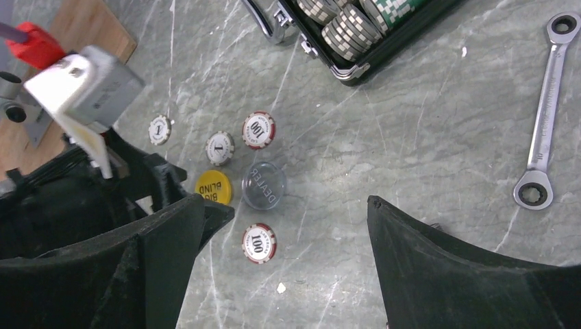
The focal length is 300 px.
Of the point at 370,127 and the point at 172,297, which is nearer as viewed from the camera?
the point at 172,297

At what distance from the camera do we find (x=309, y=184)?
28.7cm

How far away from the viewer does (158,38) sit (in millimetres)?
411

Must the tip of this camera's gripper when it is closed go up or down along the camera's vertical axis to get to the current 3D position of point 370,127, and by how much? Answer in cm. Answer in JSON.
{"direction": "up", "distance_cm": 5.1}

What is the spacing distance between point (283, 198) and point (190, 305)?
0.570ft

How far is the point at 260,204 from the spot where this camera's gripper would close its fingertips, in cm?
16.3

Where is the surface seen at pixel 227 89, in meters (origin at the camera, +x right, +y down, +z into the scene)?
(-0.080, -0.086, 0.345)

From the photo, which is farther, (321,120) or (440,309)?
(321,120)

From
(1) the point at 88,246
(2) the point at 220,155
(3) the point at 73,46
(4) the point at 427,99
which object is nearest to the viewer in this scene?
(1) the point at 88,246

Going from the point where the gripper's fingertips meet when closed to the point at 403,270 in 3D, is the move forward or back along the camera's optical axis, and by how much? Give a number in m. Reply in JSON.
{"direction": "back", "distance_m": 0.052}

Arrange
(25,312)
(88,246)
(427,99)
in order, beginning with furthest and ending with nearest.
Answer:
(427,99)
(88,246)
(25,312)

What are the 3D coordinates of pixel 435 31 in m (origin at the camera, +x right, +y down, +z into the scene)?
(0.117, -0.111, 0.248)

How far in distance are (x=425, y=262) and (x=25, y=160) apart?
0.683 meters

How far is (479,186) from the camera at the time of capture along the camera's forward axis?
224 millimetres

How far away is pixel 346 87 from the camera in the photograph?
27.9cm

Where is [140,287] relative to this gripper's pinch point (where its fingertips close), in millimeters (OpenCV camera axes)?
(-41, 19, -61)

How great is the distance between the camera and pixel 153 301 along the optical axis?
9.6cm

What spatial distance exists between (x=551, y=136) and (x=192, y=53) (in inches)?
14.74

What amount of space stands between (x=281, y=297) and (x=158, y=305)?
0.210 m

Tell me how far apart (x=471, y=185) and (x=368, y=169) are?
0.264 feet

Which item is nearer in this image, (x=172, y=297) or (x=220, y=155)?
(x=172, y=297)

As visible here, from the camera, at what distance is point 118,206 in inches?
8.14

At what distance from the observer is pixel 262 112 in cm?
31.7

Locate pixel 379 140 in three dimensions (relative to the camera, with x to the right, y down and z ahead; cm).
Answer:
(7.4, -1.9, 26.1)

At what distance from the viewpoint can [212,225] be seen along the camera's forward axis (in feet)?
0.876

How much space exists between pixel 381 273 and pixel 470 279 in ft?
0.217

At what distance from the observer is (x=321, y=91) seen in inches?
11.43
